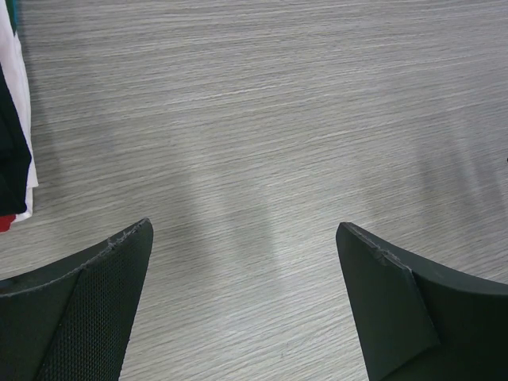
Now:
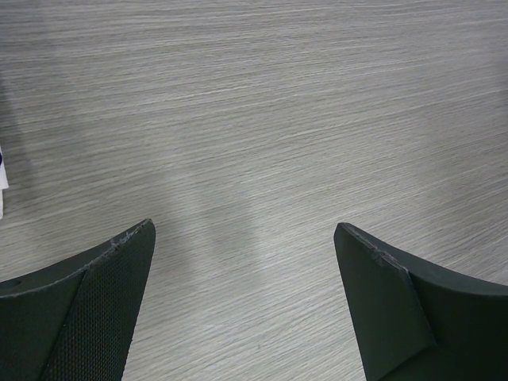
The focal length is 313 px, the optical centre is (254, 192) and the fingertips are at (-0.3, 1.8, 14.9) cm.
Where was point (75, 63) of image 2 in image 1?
[105, 63]
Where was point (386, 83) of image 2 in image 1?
[423, 83]
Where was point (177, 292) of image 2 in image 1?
[200, 296]
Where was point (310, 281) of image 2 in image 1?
[337, 289]
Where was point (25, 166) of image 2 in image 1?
[55, 165]
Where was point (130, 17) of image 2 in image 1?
[159, 16]
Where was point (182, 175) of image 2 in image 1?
[208, 177]
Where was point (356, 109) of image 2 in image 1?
[390, 110]
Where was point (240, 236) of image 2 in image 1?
[265, 241]
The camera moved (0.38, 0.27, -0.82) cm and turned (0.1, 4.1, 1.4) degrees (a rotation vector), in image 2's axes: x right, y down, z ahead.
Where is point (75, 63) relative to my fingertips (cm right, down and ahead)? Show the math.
Match in image 1: (105, 63)
Lens distortion: small
Without the rotation = (105, 63) rotated by (-0.1, -4.1, -1.4) degrees = (73, 63)
Parallax in x = 73 - 75 = -2 px, too small to triangulate
Estimated depth ≈ 23.2 cm
Right of the camera ≈ -13.5 cm
Down from the camera ≈ -9.7 cm
From the fingertips = (right, down, depth) - fingertips = (-13.5, -9.7, 23.2) - (-0.3, 1.8, 14.9) = (-13.2, -11.5, 8.3) cm
Between the fingers? no
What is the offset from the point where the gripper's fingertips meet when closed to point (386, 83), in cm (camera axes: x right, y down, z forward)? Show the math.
Match in image 1: (423, 83)
Lens distortion: small
Without the rotation = (423, 83) rotated by (-0.1, -4.1, -1.4) degrees = (392, 84)
Parallax in x = 392 - 386 = 6 px, too small to triangulate
Estimated depth ≈ 32.6 cm
Right of the camera ≈ 13.9 cm
Down from the camera ≈ -11.4 cm
From the fingertips = (right, down, depth) - fingertips = (13.9, -11.4, 32.6) - (-0.3, 1.8, 14.9) = (14.2, -13.2, 17.7) cm
Between the fingers? no
